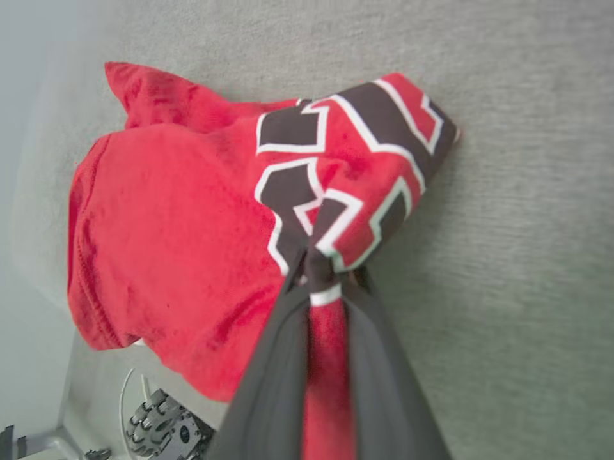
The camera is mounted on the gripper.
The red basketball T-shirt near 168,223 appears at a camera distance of 0.151m.
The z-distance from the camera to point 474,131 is 0.112m.
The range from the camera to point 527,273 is 0.101m.
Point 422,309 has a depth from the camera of 0.120m.
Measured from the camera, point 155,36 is 0.265m away.
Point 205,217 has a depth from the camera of 0.139m.
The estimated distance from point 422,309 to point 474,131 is 0.070m.
